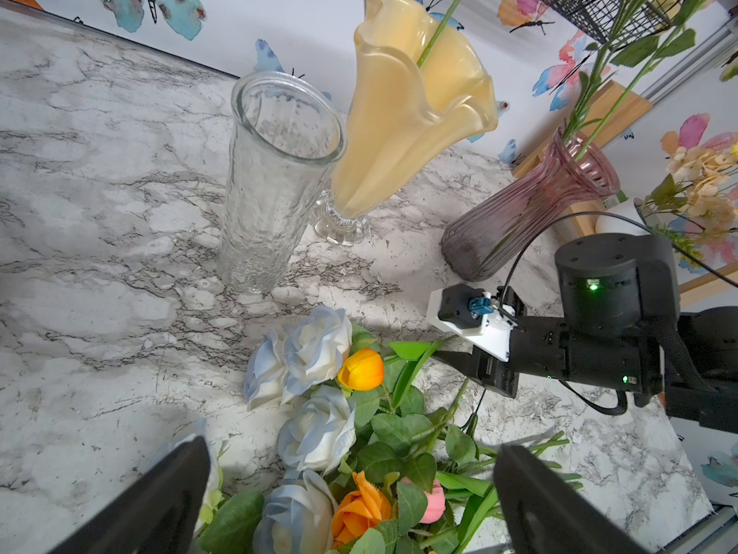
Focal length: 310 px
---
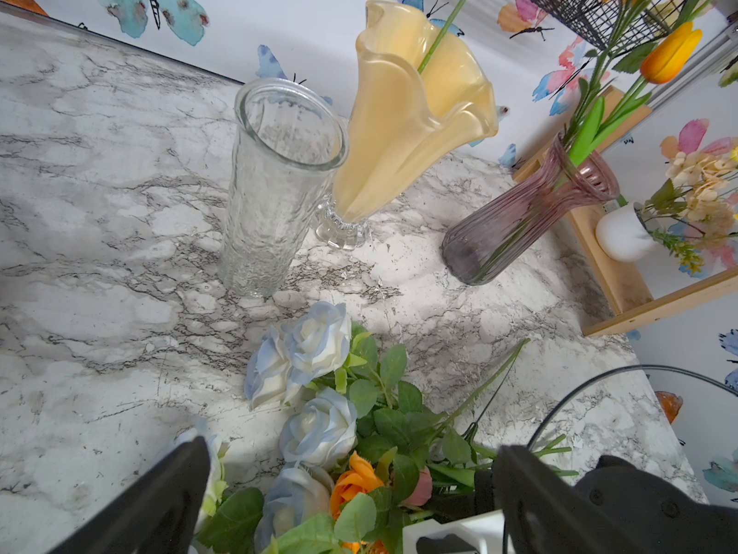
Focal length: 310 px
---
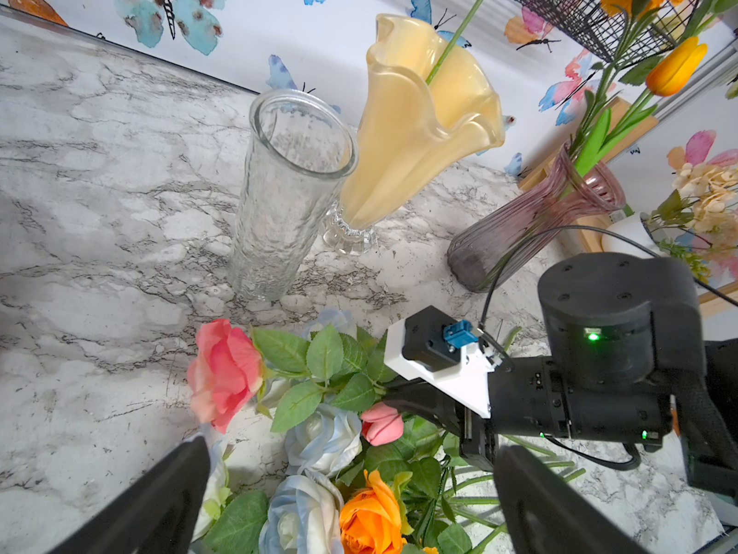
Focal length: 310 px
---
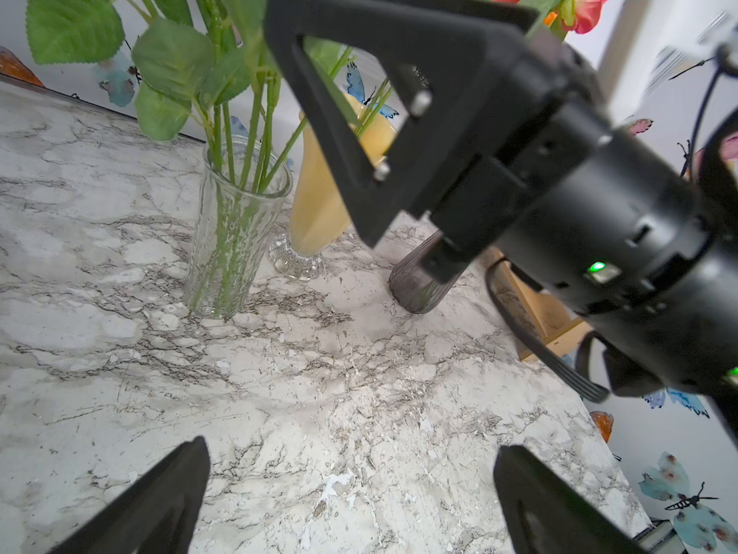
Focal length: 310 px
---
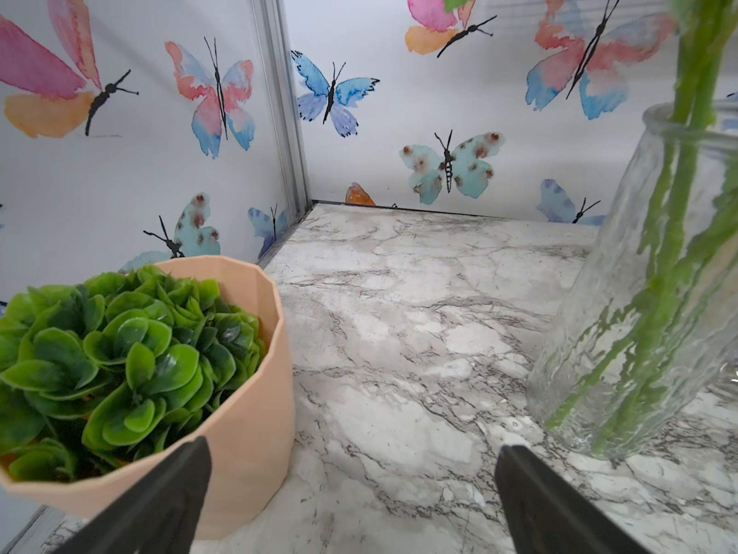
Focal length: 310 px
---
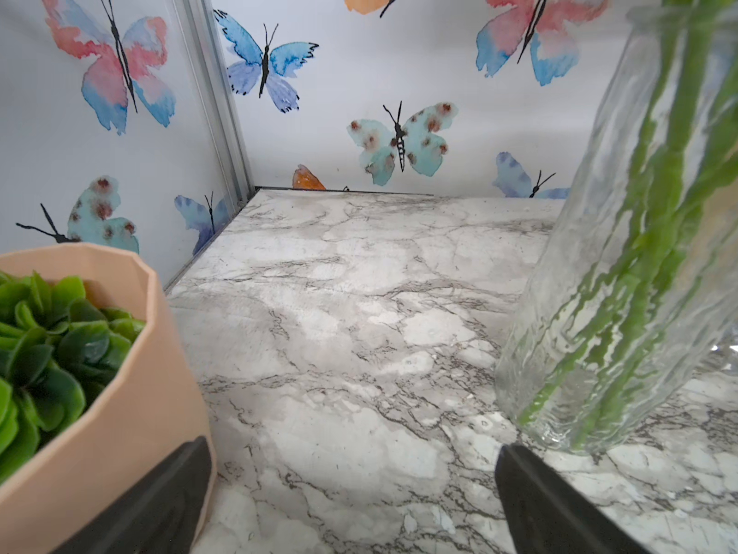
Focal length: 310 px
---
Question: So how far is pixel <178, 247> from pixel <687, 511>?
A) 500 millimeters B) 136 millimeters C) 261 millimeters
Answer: A) 500 millimeters

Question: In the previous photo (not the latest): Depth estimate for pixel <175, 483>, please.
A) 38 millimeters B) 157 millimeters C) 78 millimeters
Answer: C) 78 millimeters

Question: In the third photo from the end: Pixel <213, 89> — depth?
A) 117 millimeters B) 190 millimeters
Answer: B) 190 millimeters

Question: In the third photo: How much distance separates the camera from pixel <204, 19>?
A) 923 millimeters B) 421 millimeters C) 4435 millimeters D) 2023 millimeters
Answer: B) 421 millimeters

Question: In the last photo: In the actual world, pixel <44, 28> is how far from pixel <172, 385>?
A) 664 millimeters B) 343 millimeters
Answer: B) 343 millimeters

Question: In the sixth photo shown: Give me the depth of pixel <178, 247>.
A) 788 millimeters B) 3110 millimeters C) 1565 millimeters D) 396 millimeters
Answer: D) 396 millimeters

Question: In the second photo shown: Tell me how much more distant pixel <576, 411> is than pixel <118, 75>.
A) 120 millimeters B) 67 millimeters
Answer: A) 120 millimeters

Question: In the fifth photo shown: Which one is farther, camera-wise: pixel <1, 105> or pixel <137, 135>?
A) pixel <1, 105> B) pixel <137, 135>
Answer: B) pixel <137, 135>

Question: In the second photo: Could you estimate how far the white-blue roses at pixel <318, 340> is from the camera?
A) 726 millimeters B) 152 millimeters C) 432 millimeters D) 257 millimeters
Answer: D) 257 millimeters

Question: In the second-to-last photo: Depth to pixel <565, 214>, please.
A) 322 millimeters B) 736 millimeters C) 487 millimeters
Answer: C) 487 millimeters

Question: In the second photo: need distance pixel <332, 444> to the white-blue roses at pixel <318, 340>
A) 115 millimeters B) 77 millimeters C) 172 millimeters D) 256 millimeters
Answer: B) 77 millimeters

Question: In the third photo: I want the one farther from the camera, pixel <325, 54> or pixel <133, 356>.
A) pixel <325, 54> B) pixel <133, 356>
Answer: A) pixel <325, 54>

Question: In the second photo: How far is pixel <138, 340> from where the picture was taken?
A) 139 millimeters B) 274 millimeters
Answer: B) 274 millimeters

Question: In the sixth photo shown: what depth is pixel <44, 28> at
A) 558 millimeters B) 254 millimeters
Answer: B) 254 millimeters

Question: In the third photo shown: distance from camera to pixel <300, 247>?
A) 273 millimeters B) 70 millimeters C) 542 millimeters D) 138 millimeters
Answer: A) 273 millimeters

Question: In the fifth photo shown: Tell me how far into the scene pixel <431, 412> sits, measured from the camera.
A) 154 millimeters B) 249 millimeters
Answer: B) 249 millimeters

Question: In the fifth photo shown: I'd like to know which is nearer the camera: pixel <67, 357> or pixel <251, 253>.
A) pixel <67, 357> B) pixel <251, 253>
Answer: A) pixel <67, 357>

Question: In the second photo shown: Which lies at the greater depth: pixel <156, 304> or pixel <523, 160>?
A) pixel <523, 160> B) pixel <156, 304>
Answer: A) pixel <523, 160>

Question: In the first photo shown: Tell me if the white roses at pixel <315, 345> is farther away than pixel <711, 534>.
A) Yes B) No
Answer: B) No

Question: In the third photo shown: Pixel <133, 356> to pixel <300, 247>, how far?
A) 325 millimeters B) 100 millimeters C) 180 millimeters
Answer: C) 180 millimeters

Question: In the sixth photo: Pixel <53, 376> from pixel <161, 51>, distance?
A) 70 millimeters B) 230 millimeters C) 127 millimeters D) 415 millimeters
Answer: D) 415 millimeters

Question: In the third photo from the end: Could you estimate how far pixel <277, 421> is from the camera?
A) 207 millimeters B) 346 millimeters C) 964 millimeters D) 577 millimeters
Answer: B) 346 millimeters

